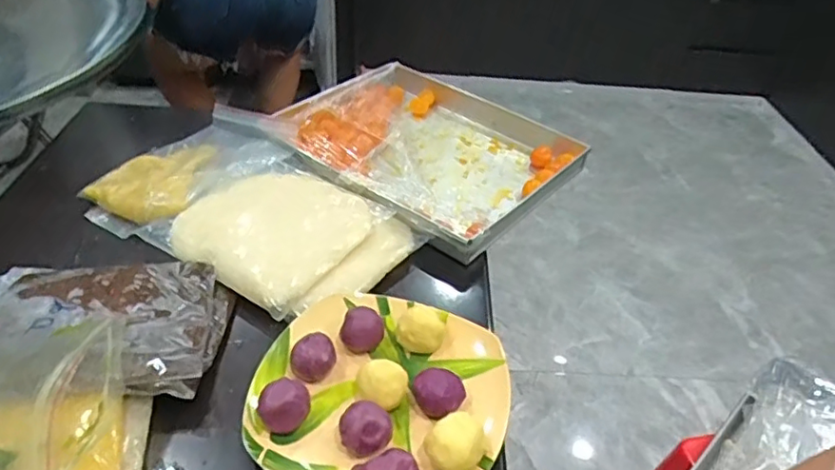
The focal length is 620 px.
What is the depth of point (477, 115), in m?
0.837
